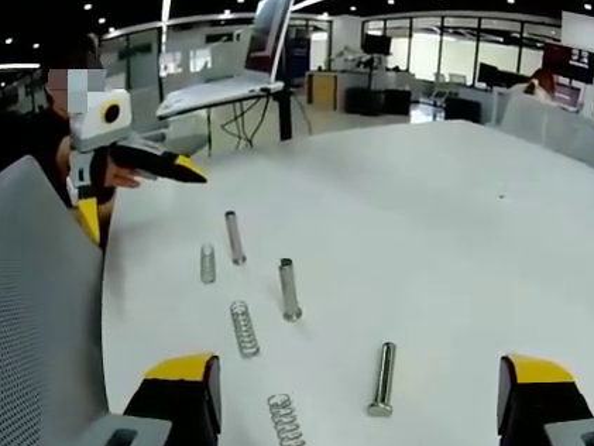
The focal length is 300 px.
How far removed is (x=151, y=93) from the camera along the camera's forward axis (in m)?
2.525

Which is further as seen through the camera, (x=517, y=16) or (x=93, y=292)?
(x=517, y=16)

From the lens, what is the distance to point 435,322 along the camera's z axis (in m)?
0.230

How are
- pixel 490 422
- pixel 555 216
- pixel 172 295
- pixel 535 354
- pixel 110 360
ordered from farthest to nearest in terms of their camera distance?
pixel 555 216 → pixel 172 295 → pixel 110 360 → pixel 535 354 → pixel 490 422

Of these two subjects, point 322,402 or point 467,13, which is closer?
point 322,402

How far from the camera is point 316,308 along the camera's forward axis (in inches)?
10.29

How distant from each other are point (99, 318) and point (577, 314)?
1.714 ft

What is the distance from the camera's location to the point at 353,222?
1.274 ft

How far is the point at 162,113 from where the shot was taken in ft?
1.697

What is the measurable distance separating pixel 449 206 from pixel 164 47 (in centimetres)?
602.7

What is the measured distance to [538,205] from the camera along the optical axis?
40.9cm

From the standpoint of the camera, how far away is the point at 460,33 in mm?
4060

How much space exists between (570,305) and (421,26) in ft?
19.981

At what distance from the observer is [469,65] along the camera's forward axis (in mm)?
4172

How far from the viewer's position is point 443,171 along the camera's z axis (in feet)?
1.781

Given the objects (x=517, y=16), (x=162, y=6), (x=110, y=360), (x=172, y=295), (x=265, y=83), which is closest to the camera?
(x=110, y=360)

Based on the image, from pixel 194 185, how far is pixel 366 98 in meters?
4.688

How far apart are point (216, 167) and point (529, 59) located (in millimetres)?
5324

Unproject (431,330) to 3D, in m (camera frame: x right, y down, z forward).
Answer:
(0.111, 0.092, 0.222)

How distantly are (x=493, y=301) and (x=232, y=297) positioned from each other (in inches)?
10.13

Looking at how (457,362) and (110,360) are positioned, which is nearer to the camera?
(457,362)

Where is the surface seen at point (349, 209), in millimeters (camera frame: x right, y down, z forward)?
(74, -19, 420)

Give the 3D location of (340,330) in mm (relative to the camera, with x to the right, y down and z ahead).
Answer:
(35, 90, 236)
